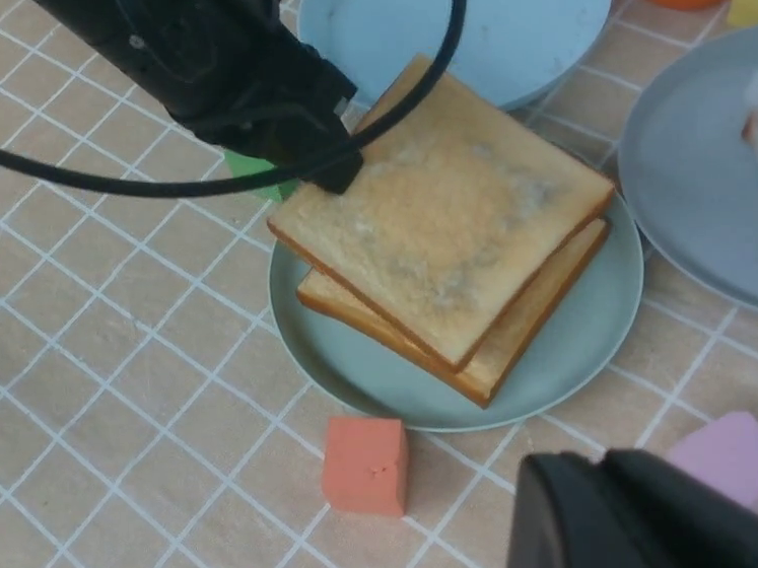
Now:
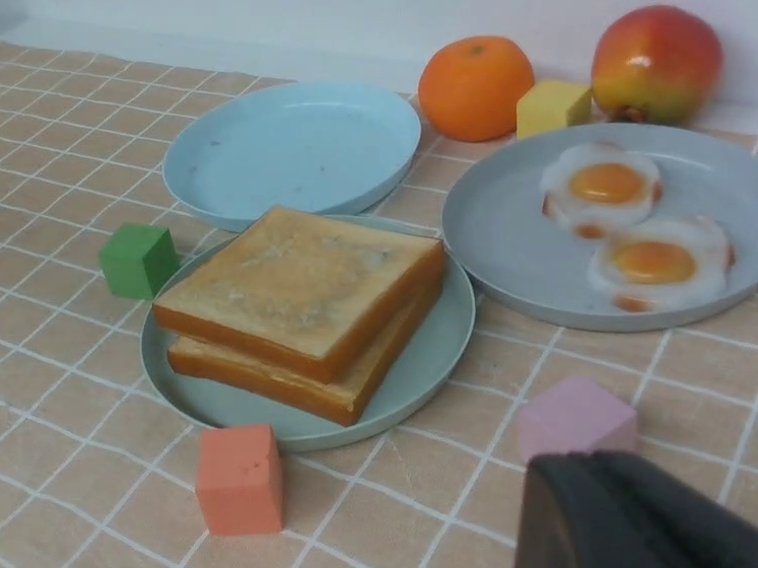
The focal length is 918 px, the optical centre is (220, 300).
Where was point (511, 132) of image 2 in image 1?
[723, 2]
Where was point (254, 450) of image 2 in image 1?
[382, 453]
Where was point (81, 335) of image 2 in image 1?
[206, 238]
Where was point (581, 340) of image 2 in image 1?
[757, 327]
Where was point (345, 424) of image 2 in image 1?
[479, 404]
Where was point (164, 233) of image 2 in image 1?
hidden
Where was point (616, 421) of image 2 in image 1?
out of view
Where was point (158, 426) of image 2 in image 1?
[284, 373]
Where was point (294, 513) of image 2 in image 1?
[417, 497]
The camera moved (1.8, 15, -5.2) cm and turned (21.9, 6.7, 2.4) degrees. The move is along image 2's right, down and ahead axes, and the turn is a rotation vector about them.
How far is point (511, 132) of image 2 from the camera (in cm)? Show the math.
Match in image 1: (723, 2)
Lens distortion: small
With the camera's turn undone = (723, 2) rotated by (-21.9, -6.7, -2.4) degrees = (566, 352)
Parallax in y = 352 − 132 = 220 px
Pixels from centre = 352 − 300 = 52 px
Depth = (focal length × move down − pixels from centre × move ahead) ÷ parallax = (918 × 15 − 52 × (-5.2)) ÷ 220 = (13770 − (-270.4)) ÷ 220 = 14040.4 ÷ 220 = 63.8 cm
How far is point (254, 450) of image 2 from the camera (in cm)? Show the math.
Match in image 1: (382, 453)
Lens distortion: small
With the camera's turn undone = (382, 453) rotated by (-21.9, -6.7, -2.4) degrees = (303, 848)
Parallax in y = 848 − 450 = 398 px
Pixels from centre = 848 − 300 = 548 px
Depth = (focal length × move down − pixels from centre × move ahead) ÷ parallax = (918 × 15 − 548 × (-5.2)) ÷ 398 = (13770 − (-2849.6)) ÷ 398 = 16619.6 ÷ 398 = 41.8 cm
